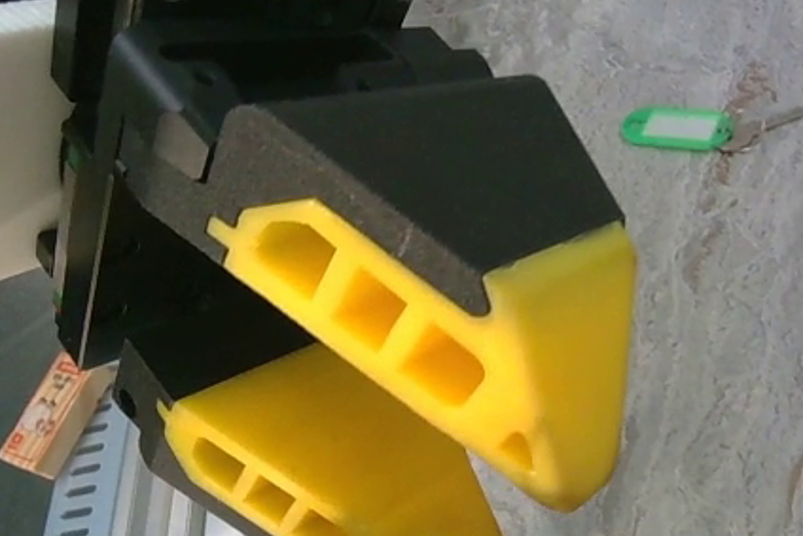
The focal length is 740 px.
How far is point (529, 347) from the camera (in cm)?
8.8
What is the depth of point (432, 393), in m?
0.096
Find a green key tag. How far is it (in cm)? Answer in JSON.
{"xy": [654, 127], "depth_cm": 33.4}
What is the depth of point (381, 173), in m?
0.086
